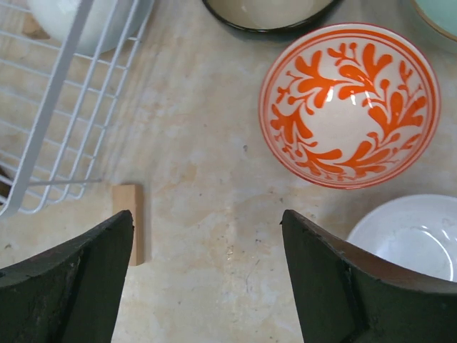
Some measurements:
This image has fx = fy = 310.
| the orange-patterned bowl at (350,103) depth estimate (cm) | 25 |
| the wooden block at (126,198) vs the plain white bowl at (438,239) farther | wooden block |
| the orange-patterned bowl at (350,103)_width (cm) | 11 |
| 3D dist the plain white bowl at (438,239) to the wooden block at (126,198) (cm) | 26 |
